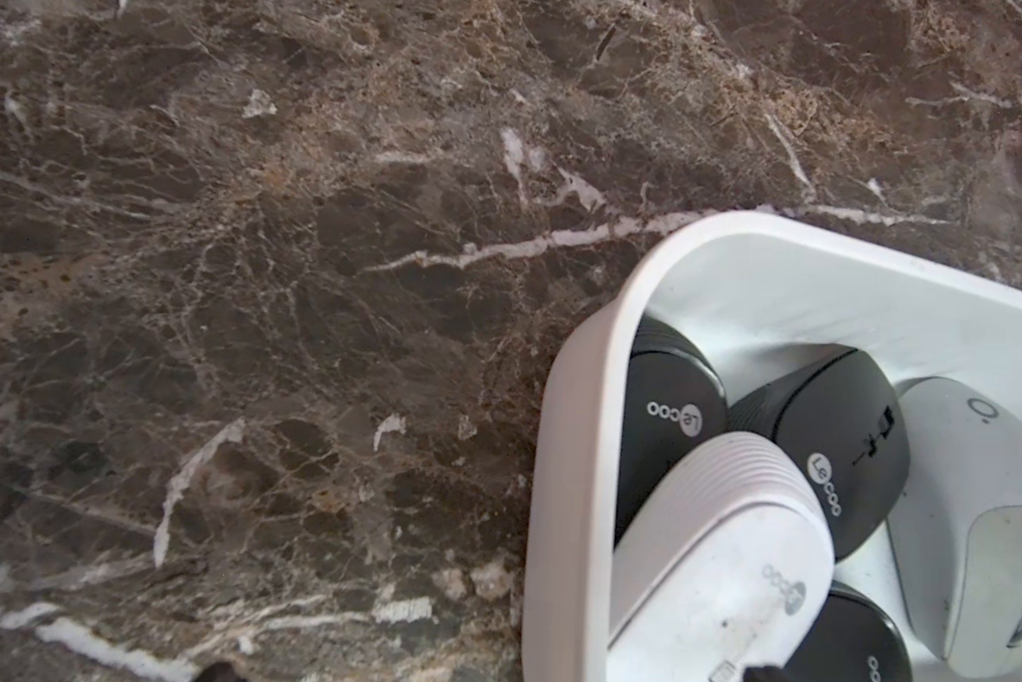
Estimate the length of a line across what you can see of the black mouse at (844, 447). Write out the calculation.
Real size ≈ 5.8 cm
Edge pixels: (787, 375), (892, 507)
Apparent size = √((892 − 787)² + (507 − 375)²) = 169 px
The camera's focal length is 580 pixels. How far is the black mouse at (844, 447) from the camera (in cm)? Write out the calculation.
Distance = focal length × real size / apparent size = 580 × 5.8 / 169 = 19.9 cm
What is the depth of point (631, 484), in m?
0.164
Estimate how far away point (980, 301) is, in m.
0.179
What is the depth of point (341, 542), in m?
0.168
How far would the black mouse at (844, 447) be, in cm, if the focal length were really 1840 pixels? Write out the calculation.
Distance = focal length × real size / apparent size = 1840 × 5.8 / 169 = 63.1 cm
